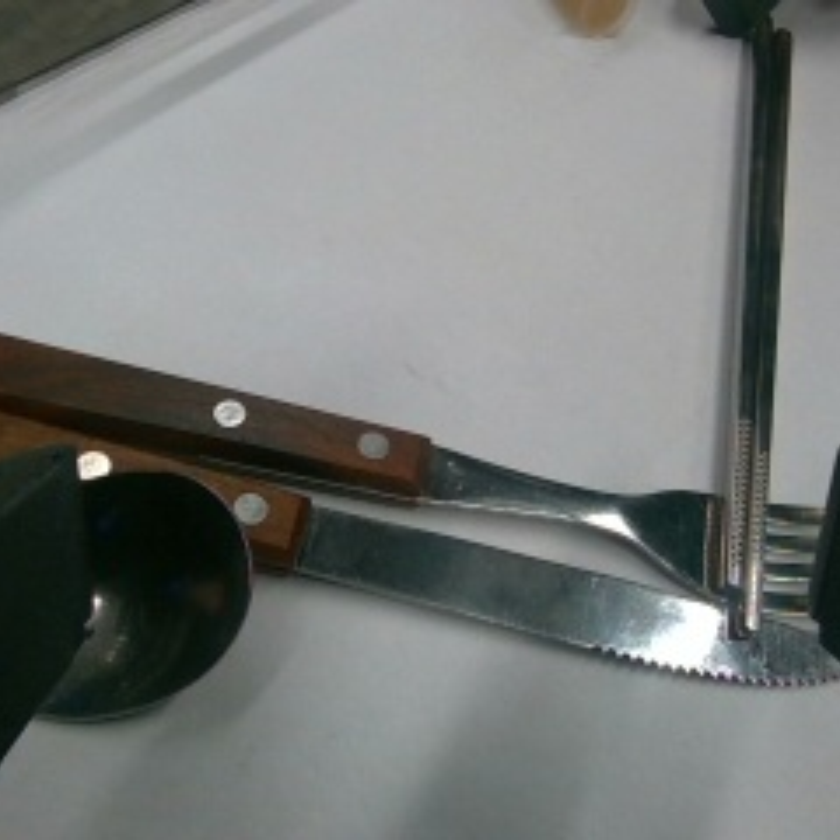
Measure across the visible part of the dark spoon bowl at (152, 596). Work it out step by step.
Physical span ≈ 3.4 cm
Edge pixels: (134, 712), (180, 478)
Apparent span = √((180 - 134)² + (712 - 478)²) = 238 px
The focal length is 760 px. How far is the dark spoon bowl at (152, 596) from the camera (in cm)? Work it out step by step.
Distance = focal length · physical span / apparent span = 760 · 3.4 / 238 = 10.9 cm
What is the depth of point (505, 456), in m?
0.153
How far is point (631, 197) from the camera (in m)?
0.210
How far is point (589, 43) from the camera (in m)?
0.259
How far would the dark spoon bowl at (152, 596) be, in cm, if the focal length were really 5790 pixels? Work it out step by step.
Distance = focal length · physical span / apparent span = 5790 · 3.4 / 238 = 82.7 cm
